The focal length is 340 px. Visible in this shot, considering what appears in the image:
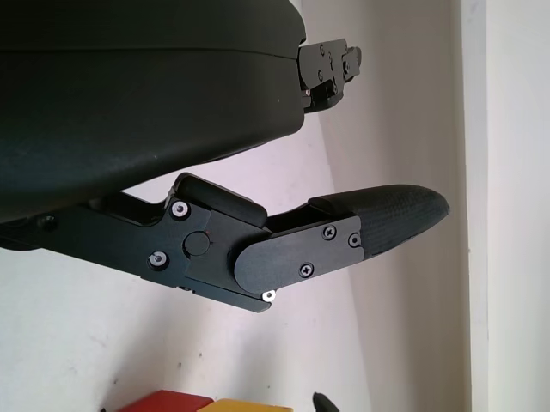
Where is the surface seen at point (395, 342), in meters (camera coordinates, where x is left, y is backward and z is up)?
(-0.220, -0.610, -0.254)

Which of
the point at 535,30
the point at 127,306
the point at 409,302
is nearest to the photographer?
the point at 127,306

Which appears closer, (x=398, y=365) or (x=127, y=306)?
(x=127, y=306)

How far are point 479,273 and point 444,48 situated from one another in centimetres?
31.5

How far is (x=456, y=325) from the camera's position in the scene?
53.4 centimetres

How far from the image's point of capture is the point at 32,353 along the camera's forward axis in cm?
15.0

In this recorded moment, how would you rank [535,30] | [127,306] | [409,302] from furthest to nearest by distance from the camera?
[409,302] > [535,30] > [127,306]

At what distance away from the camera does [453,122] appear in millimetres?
444

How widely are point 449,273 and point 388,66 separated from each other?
0.320m

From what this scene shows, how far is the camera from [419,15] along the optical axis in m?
0.423

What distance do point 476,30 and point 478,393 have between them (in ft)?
1.806

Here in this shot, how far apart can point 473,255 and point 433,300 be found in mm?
110

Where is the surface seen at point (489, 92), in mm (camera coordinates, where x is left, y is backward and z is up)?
(-267, -415, 138)

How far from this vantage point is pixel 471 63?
0.402 meters

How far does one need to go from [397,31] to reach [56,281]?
0.472 metres

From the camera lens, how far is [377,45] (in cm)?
46.3

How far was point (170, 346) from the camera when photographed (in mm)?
220

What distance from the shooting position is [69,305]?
167mm

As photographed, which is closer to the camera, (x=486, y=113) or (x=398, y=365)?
(x=486, y=113)

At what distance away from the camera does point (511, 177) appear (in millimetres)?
452

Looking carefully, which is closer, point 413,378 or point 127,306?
point 127,306

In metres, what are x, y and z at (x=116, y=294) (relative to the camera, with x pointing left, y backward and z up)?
(0.090, -0.190, -0.052)

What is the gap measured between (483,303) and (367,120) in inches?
12.80
